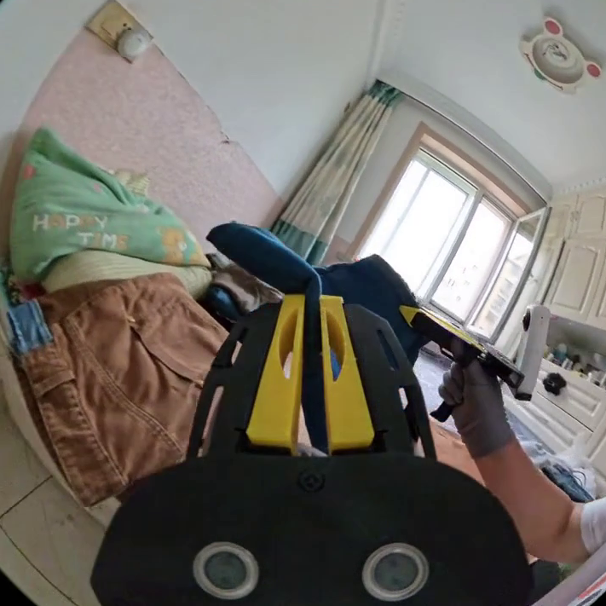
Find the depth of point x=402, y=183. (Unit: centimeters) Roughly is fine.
421cm
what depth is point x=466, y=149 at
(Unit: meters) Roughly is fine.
3.44m
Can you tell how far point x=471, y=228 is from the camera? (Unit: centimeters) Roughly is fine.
411cm
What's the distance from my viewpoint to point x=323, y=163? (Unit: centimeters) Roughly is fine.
369cm
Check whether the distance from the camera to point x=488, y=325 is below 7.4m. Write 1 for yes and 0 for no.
1
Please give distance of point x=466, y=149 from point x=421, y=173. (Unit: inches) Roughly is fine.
43in
